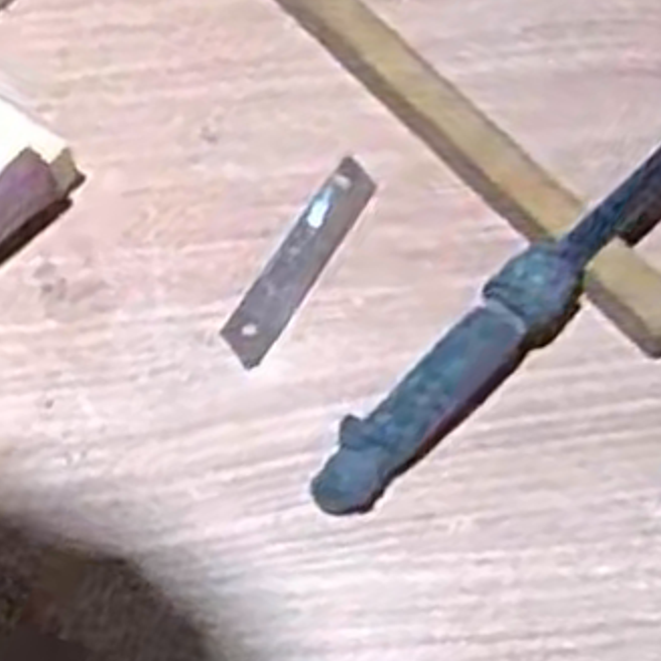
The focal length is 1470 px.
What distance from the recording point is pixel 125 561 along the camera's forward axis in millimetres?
456

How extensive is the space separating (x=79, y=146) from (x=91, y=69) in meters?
0.040

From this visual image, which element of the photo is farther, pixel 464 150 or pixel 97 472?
pixel 464 150

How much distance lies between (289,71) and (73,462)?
0.587 ft

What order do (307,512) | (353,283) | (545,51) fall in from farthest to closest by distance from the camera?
(545,51)
(353,283)
(307,512)

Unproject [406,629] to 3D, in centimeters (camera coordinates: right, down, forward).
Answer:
(2.2, 8.9, 43.9)

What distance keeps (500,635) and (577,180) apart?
169 mm

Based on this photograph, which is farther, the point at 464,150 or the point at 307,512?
the point at 464,150

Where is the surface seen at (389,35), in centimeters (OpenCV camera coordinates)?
(2.2, -11.2, 56.0)

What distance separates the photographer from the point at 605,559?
0.451 meters

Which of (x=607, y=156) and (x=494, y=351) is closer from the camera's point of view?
(x=494, y=351)

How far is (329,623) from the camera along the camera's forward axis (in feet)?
1.445

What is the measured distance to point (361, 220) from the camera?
523 millimetres

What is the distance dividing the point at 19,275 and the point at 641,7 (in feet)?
0.867

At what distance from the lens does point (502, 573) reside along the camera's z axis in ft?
1.473

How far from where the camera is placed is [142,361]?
493 mm

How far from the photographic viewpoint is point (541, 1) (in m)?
0.584

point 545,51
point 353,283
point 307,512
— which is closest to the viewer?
point 307,512

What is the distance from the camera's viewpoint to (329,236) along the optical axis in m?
0.520

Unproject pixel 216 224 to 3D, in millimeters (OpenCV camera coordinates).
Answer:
(-41, -38, 522)

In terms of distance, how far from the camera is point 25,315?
19.88 inches

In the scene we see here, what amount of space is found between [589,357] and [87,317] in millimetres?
170

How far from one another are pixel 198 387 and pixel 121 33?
0.543ft
